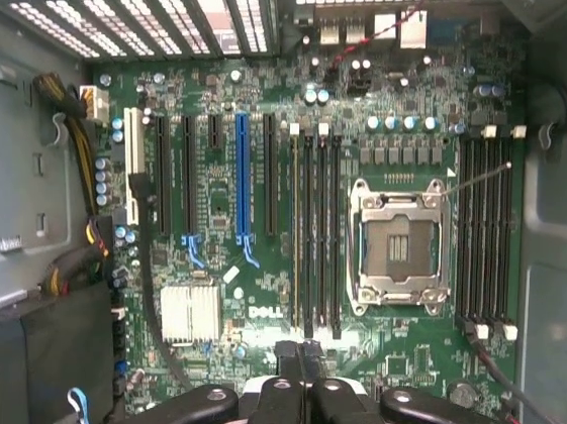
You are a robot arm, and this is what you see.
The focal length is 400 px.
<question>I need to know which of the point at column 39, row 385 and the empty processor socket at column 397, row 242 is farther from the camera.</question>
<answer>the empty processor socket at column 397, row 242</answer>
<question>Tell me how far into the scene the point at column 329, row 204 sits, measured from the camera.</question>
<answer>30.0 centimeters</answer>
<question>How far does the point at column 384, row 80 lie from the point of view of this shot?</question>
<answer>29.8 centimeters</answer>
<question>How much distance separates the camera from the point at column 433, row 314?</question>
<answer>30.4 centimeters</answer>
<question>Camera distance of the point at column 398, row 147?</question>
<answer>29.8 centimeters</answer>
